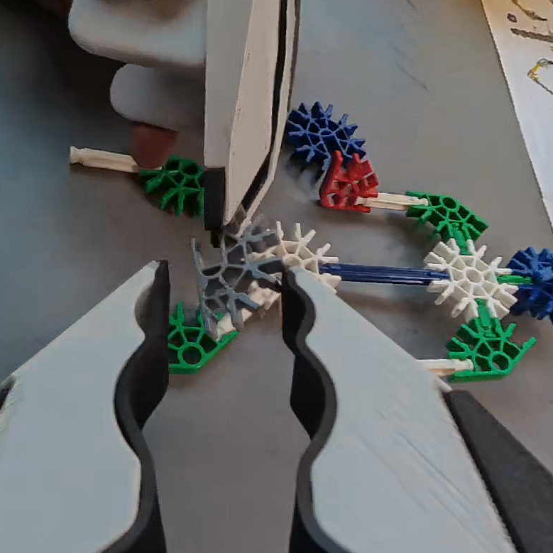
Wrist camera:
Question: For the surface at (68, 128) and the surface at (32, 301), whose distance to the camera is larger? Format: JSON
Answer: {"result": "surface at (68, 128)"}

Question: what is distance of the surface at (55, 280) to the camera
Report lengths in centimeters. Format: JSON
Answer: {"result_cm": 18.4}

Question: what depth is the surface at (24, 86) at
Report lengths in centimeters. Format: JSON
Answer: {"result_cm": 21.4}

